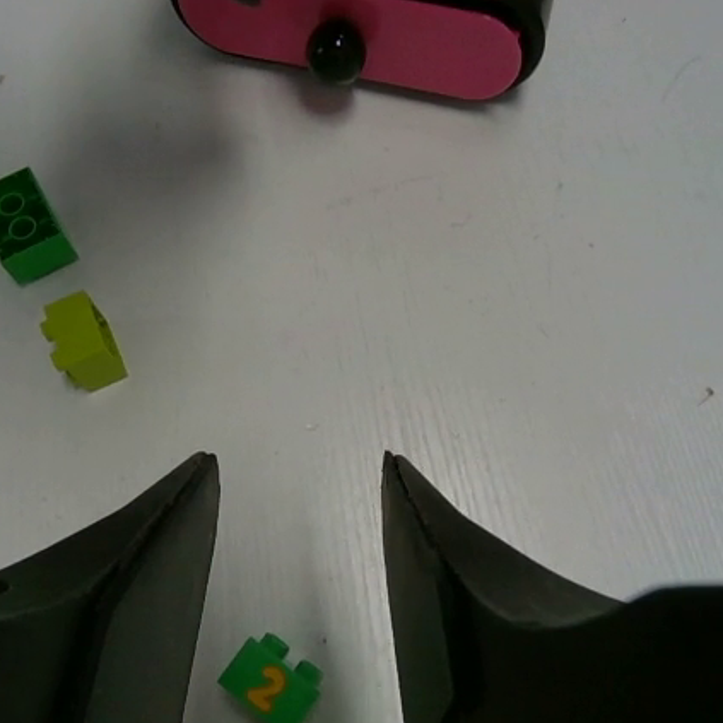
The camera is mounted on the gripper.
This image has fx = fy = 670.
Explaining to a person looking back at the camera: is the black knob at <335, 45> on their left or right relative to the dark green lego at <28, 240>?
Left.
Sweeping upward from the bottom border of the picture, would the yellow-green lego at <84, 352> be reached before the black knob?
Yes.
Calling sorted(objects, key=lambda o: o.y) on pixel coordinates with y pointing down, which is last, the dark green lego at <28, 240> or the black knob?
The dark green lego.
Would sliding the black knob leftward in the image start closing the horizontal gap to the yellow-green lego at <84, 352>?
Yes.
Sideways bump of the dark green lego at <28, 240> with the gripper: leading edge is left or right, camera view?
Left.
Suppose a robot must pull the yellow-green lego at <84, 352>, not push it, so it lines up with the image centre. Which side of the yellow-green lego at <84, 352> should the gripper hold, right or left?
Right.
